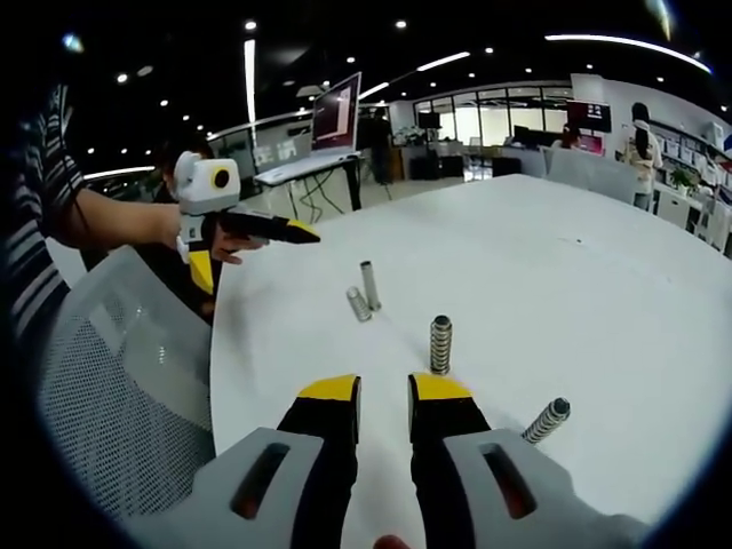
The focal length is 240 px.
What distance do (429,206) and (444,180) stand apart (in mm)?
4642

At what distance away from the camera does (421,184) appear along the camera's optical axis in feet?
15.001

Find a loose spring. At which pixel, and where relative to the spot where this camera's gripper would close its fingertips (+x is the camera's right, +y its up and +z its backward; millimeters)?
(358,303), offset (-24, 23, -154)

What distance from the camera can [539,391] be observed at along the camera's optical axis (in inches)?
5.62

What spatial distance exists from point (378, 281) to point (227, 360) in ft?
0.708

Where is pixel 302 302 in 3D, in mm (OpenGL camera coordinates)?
(-96, -42, -305)

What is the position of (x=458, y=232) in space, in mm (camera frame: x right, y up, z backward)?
(153, 70, -431)

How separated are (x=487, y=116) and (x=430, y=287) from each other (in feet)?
19.557

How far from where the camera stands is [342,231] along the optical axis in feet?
1.690

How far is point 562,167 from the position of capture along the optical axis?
2.606 feet

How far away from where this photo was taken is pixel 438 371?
18.3cm

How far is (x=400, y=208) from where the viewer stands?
614 mm

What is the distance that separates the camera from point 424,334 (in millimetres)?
227

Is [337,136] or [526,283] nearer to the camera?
[526,283]

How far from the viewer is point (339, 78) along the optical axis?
4.098 m

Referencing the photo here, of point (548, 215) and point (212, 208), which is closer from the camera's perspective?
point (212, 208)

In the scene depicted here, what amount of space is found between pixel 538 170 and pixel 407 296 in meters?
4.541

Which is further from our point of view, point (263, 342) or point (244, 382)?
point (263, 342)
